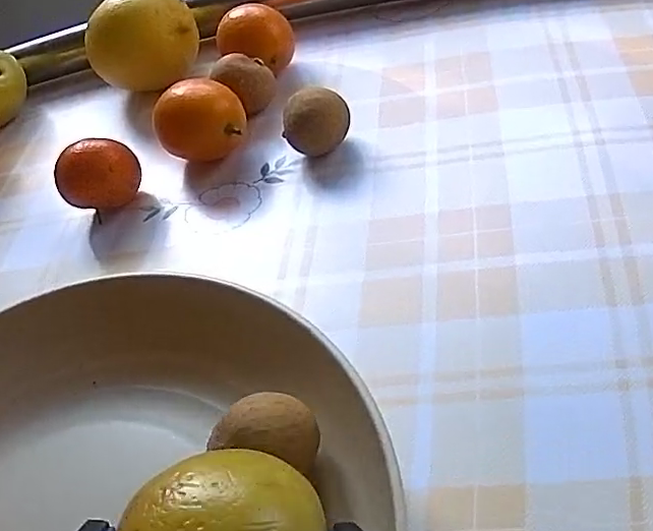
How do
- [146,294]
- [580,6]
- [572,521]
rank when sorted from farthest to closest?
[580,6], [146,294], [572,521]

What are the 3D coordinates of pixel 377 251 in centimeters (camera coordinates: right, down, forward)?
(1.7, -0.5, 25.0)

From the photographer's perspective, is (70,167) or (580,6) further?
(580,6)

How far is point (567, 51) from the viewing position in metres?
0.308

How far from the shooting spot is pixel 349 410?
180 mm

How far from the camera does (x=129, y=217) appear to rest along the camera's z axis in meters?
0.305

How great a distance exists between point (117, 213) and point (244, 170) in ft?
0.185

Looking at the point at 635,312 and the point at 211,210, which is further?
the point at 211,210

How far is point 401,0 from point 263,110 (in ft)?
0.347

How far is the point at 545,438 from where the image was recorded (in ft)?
0.610

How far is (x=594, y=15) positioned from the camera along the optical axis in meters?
0.326

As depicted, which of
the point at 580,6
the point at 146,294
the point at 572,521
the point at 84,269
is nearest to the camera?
the point at 572,521

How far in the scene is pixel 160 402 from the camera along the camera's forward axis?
22.2 cm

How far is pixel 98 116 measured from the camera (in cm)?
38.1

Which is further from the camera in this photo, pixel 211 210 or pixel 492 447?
pixel 211 210

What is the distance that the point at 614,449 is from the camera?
178mm

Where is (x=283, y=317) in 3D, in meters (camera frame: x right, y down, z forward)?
(-0.011, 0.014, 0.201)

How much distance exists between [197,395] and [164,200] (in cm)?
11.2

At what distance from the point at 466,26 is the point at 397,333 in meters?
0.184

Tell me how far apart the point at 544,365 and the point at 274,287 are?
0.094 m

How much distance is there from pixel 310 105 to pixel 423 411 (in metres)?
0.132

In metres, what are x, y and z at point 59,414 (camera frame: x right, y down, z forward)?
(-0.085, 0.047, 0.230)

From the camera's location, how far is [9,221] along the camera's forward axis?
0.332 metres
